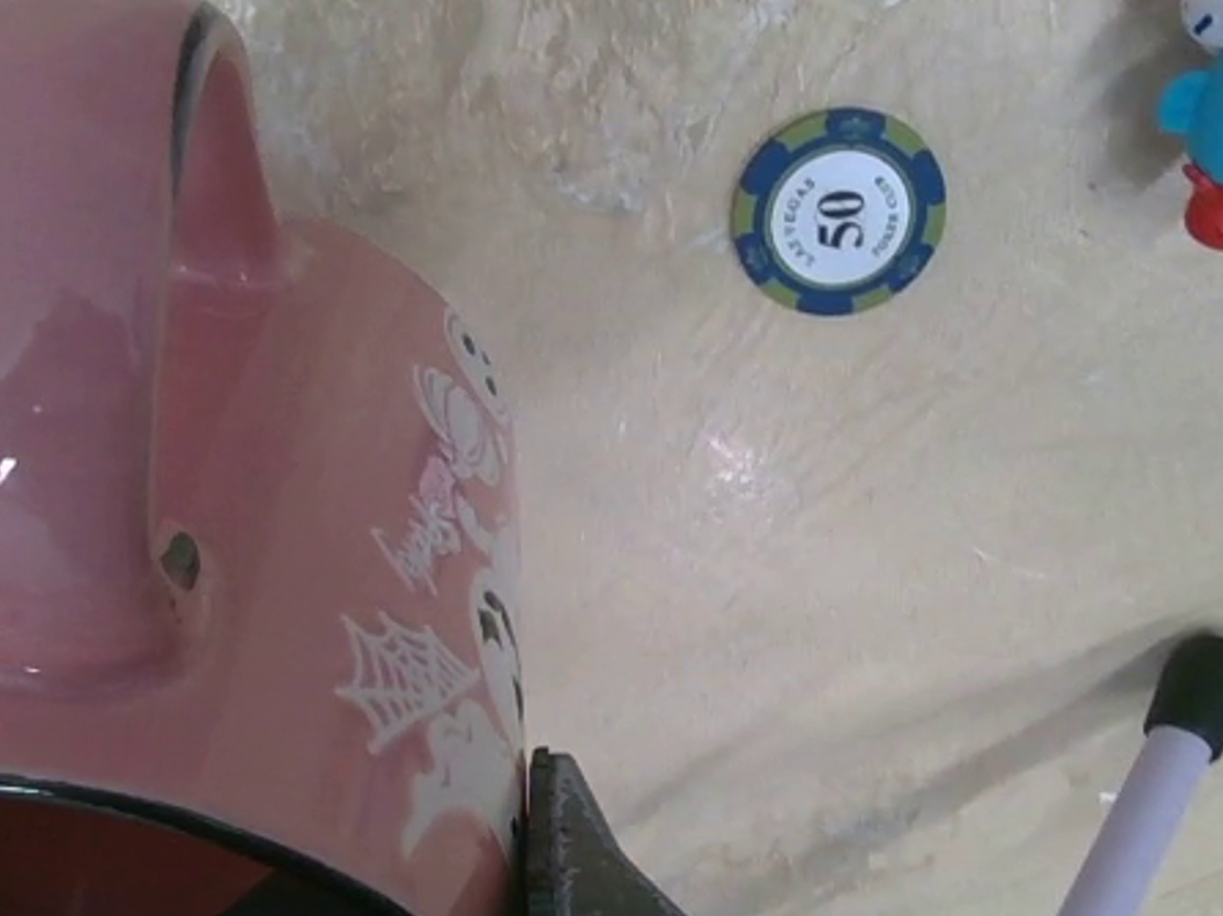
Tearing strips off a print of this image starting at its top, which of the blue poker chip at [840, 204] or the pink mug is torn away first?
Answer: the blue poker chip
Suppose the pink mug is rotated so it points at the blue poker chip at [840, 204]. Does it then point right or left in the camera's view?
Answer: right
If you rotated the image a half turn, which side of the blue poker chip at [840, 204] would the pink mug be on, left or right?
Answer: right
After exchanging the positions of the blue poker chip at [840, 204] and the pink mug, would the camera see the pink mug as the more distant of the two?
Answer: yes
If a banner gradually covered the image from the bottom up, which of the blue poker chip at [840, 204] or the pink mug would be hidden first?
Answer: the pink mug
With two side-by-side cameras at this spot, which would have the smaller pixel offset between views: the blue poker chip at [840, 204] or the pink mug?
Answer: the blue poker chip
